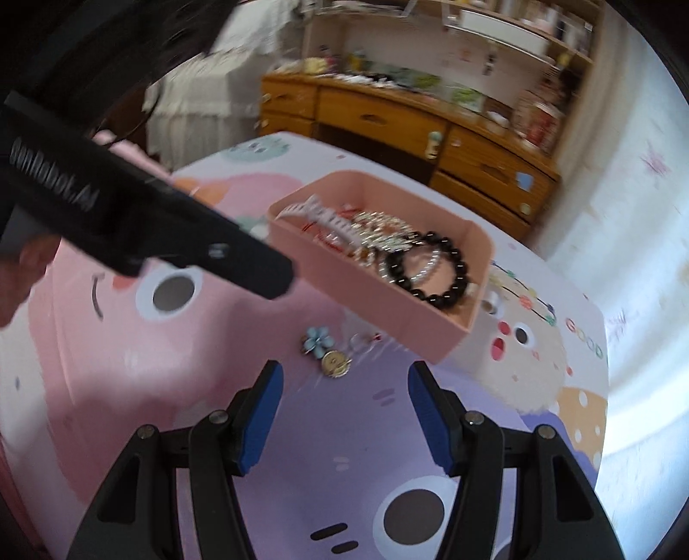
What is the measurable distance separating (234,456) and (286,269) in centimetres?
7.1

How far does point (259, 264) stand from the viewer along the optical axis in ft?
0.299

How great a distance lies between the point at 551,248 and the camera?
0.394 meters

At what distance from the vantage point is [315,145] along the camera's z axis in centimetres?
40.6

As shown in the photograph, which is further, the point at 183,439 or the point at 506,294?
the point at 506,294

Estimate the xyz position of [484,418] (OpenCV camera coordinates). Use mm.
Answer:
(46, 40, 71)

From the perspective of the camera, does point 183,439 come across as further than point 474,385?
No

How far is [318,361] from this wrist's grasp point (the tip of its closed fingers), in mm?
50

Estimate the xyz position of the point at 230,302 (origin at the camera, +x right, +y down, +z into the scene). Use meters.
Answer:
(-0.091, 0.004, 0.193)

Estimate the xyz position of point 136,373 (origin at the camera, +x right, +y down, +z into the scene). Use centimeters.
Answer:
(-15.4, 5.6, 14.3)

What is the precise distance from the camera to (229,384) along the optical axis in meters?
0.154

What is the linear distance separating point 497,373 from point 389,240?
0.147m

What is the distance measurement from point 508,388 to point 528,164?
0.649 meters

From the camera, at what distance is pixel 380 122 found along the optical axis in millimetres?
701

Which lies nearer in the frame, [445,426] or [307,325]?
[445,426]

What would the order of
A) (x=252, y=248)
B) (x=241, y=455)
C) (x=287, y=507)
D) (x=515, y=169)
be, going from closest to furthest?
(x=241, y=455) → (x=252, y=248) → (x=287, y=507) → (x=515, y=169)

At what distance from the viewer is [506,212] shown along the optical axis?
640 millimetres

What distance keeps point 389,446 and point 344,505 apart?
0.047 m

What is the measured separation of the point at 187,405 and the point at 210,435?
10.3cm

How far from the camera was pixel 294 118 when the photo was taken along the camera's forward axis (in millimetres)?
866

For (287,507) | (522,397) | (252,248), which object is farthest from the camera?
(522,397)

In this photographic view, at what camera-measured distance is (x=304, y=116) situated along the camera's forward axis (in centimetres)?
83.9

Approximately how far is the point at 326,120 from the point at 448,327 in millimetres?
937

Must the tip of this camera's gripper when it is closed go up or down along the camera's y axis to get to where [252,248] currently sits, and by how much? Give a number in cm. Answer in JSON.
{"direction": "up", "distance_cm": 5.3}

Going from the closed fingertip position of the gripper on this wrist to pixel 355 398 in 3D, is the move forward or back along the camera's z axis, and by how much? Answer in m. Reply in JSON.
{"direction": "forward", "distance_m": 0.033}

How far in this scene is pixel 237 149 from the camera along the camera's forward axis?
1.219 feet

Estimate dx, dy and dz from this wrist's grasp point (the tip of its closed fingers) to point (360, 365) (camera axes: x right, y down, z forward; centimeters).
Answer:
(0.9, 1.1, 4.8)
